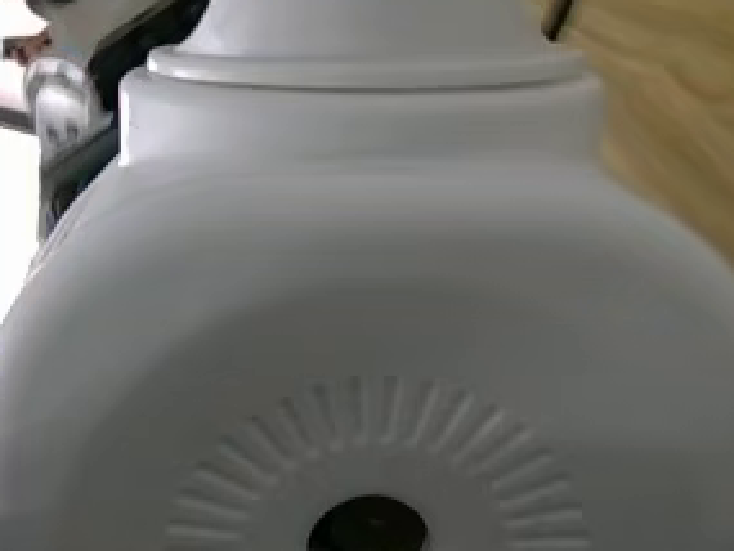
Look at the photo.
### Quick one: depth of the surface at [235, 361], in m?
0.065 m

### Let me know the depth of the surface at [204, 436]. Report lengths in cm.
6.7 cm

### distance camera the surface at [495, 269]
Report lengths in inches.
2.6 in

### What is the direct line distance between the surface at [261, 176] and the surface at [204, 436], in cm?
1.8 cm

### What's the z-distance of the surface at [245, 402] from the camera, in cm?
6.6 cm

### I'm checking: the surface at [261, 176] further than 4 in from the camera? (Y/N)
N

